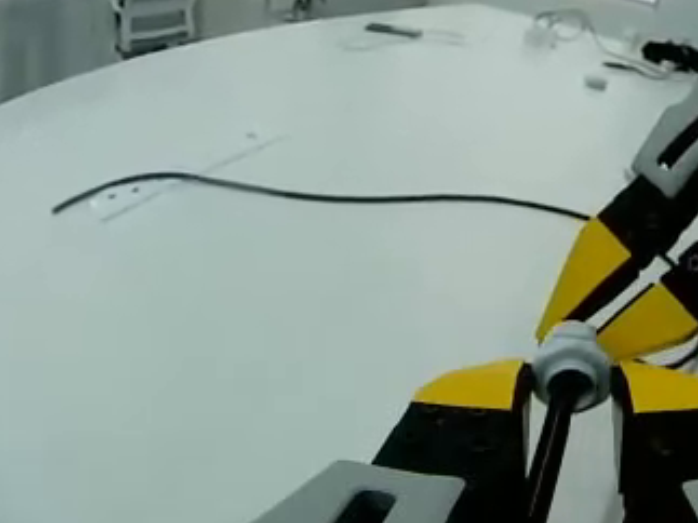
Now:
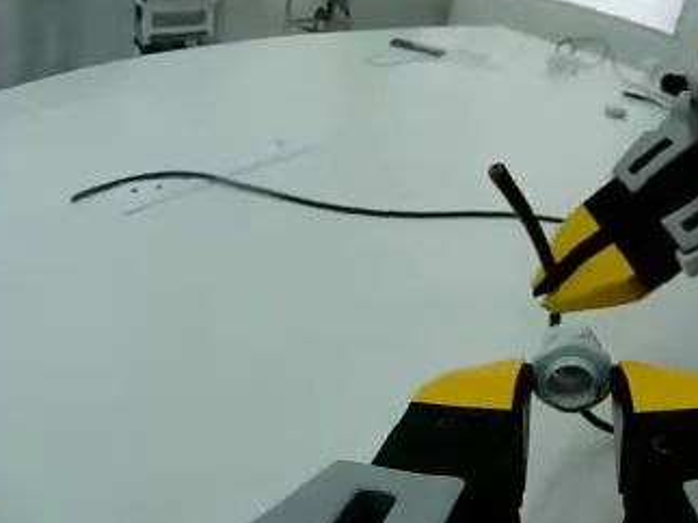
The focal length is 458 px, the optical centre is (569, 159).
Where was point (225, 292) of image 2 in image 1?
[201, 290]
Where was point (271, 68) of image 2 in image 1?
[245, 61]
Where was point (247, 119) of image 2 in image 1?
[221, 115]
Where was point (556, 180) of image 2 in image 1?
[536, 158]
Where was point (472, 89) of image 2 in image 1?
[448, 68]
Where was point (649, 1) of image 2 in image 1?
out of view
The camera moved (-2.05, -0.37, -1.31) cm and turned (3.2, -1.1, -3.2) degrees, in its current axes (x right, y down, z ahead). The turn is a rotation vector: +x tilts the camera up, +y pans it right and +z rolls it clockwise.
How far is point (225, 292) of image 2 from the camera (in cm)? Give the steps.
In image 1: (201, 290)
Lens distortion: too large to triangulate
Depth ≈ 29.4 cm
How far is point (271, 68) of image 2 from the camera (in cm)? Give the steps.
In image 1: (245, 61)
Lens distortion: too large to triangulate
Depth ≈ 82.0 cm
